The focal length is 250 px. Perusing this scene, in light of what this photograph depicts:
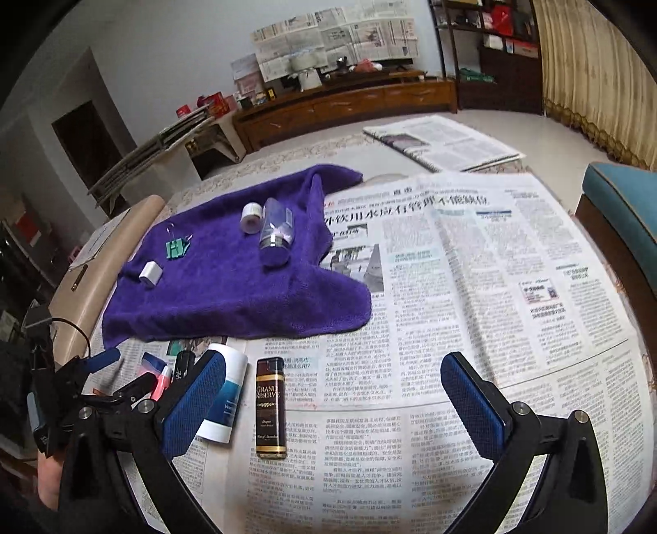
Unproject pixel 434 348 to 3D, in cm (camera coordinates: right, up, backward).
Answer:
(7.4, -5.0, -17.1)

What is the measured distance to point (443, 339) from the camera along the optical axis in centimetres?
17.3

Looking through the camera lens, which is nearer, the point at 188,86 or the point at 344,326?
the point at 344,326

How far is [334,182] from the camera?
1.059 feet

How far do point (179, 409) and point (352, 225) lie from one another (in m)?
0.249

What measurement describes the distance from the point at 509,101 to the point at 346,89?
1.520 metres

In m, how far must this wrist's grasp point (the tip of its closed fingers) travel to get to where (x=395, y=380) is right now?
0.065

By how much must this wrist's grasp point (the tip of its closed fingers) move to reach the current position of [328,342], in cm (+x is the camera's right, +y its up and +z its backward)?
(-0.5, -1.3, -6.8)

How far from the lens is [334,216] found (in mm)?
298

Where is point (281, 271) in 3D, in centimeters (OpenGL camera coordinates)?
(-5.3, 1.0, -25.4)

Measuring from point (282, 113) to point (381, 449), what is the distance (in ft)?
7.093

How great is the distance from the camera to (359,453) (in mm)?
138

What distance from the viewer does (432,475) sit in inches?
4.53

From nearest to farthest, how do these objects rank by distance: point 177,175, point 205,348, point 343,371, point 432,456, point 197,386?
point 197,386, point 432,456, point 343,371, point 205,348, point 177,175

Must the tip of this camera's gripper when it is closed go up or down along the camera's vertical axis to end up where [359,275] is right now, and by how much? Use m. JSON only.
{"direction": "up", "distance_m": 0.041}

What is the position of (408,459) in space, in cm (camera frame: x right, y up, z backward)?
(4.8, -11.4, -12.7)

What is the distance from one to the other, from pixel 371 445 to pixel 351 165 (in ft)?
1.241

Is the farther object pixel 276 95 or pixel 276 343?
pixel 276 95

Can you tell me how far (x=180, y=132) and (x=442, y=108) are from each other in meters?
1.941

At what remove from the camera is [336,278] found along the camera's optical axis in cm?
20.0

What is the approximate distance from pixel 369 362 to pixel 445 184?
236 millimetres

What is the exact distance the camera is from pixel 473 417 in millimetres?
74

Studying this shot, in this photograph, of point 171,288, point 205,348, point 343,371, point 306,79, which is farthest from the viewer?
point 306,79

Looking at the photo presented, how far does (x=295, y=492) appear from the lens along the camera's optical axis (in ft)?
0.416

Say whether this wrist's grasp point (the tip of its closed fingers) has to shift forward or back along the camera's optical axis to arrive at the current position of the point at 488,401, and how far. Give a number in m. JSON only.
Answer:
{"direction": "back", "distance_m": 0.061}

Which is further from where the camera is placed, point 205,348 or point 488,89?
point 488,89

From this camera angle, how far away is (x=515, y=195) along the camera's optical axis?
0.812 ft
